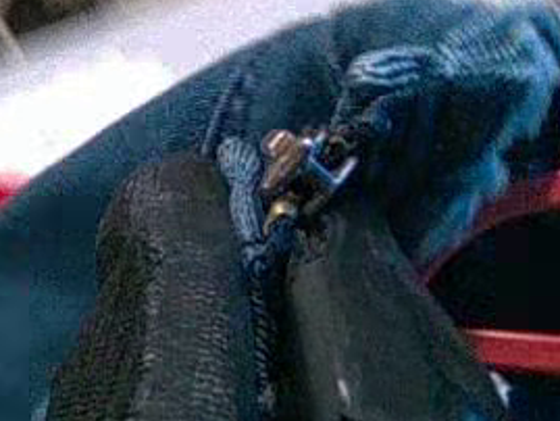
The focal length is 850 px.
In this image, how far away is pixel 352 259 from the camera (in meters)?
0.07

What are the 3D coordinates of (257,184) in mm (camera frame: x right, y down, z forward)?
(-2, -3, 83)

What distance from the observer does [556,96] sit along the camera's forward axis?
108 mm

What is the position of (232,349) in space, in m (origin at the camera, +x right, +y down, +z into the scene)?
(-0.004, 0.010, 0.064)

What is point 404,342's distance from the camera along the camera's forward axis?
0.220 feet

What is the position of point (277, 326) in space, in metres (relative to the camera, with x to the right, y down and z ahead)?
(0.000, 0.010, 0.075)

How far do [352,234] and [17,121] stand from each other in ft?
2.47

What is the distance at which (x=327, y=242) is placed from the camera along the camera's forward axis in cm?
7.7

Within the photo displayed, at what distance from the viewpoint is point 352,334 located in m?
0.07

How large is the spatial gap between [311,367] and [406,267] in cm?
1.5

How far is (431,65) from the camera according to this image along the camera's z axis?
8.9cm

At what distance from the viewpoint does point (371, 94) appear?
0.284 ft

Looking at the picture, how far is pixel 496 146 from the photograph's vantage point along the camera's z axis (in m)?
0.10

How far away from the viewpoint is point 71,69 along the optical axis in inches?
32.84
